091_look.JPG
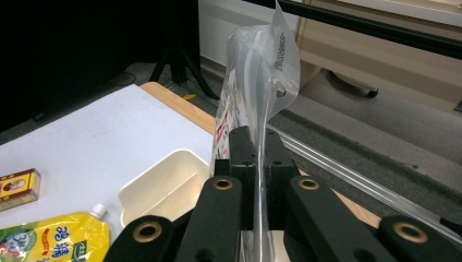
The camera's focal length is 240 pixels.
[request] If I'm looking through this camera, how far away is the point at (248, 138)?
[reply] 4.2 in
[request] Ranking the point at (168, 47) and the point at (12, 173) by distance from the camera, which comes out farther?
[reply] the point at (168, 47)
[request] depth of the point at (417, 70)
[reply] 41.0 in
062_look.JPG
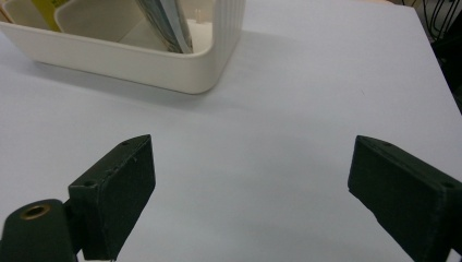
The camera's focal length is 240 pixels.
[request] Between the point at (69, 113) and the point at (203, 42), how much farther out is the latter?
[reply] 2.3 in
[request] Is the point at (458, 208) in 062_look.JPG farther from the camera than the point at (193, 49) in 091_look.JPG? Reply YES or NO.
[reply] NO
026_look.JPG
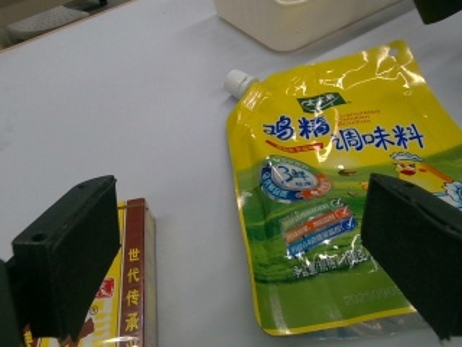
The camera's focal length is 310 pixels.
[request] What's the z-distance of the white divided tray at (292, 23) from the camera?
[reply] 10.5 in
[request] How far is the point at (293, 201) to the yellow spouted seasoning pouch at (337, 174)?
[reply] 1.6 in
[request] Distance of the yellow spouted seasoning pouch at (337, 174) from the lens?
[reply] 7.3 in
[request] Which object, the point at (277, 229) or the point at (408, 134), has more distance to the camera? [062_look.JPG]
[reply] the point at (408, 134)
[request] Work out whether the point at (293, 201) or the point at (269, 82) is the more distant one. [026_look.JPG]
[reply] the point at (269, 82)
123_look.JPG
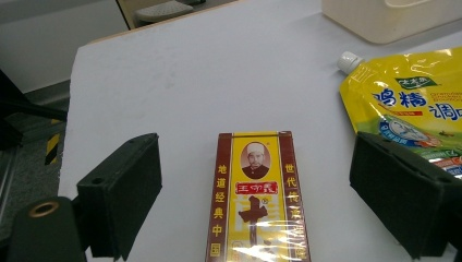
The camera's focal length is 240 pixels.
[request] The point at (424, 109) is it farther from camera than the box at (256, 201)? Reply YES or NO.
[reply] YES
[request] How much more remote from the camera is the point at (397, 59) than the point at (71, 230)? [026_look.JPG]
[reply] 7.1 in
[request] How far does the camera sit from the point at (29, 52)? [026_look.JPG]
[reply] 13.6 in
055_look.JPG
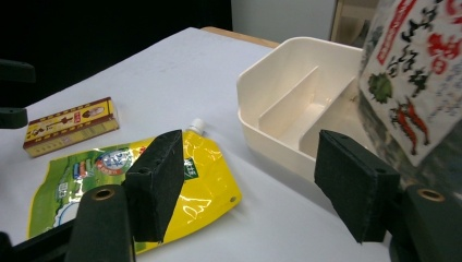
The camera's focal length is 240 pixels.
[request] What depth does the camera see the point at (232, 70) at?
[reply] 17.3 in
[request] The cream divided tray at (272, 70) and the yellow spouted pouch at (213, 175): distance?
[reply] 5.8 in
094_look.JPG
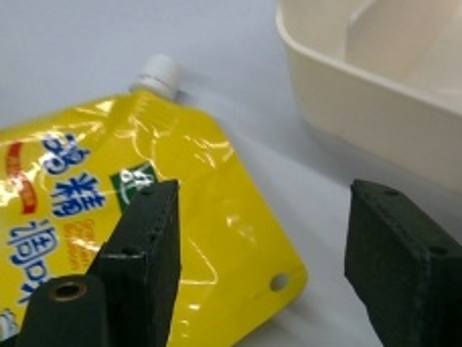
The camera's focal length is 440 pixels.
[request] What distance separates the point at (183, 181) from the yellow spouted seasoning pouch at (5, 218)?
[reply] 3.0 in
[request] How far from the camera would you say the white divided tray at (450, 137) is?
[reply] 5.5 in
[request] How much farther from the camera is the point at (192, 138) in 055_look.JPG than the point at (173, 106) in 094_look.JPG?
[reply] 3.8 in
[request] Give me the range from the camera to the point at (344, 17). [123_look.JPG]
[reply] 12.3 in
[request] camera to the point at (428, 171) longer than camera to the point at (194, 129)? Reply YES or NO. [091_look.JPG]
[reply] YES
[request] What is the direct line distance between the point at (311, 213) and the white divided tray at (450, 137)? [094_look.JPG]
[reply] 2.3 in
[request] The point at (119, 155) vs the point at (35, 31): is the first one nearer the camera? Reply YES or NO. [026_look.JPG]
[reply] YES
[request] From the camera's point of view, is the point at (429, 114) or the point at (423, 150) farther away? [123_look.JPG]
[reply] the point at (429, 114)
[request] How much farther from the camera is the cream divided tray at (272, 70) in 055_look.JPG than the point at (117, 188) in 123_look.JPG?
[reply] 9.0 in
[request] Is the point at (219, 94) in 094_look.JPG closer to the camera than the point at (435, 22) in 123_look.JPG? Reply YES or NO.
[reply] YES
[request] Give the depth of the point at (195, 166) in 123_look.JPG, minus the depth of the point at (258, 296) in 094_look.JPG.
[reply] 2.5 in
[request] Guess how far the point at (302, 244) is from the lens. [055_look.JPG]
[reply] 8.4 in
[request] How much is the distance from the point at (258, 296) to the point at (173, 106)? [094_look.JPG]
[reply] 4.1 in
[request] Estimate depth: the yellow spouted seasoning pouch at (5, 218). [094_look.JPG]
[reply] 7.2 in
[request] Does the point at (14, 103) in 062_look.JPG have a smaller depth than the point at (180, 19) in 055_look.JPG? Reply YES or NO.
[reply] YES
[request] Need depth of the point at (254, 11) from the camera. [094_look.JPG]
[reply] 10.4 in
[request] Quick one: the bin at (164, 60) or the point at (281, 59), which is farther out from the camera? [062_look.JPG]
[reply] the point at (281, 59)
